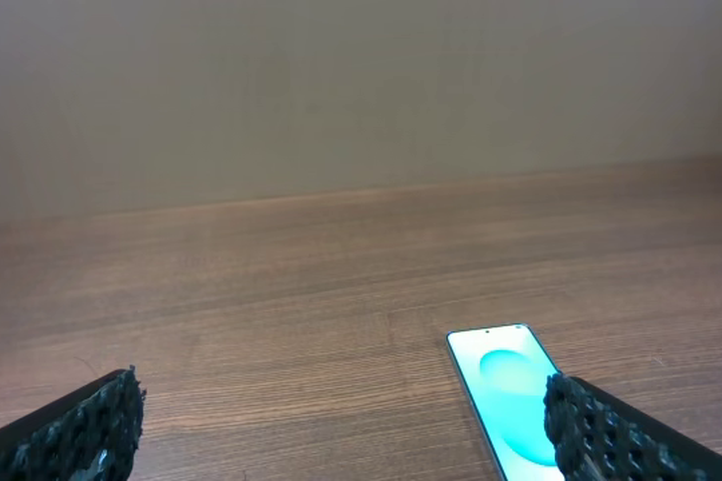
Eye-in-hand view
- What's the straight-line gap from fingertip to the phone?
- 25.4 centimeters
